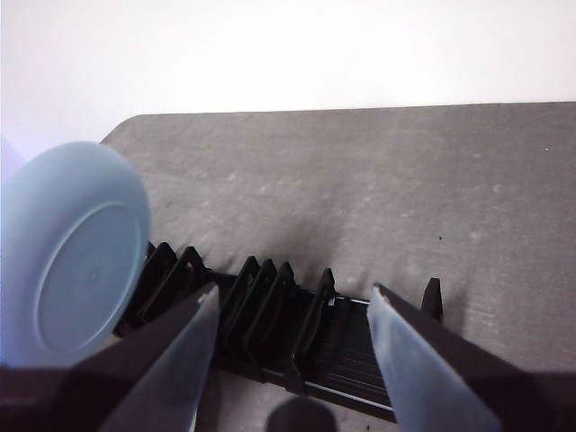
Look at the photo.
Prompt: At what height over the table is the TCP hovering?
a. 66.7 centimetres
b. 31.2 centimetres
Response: b.

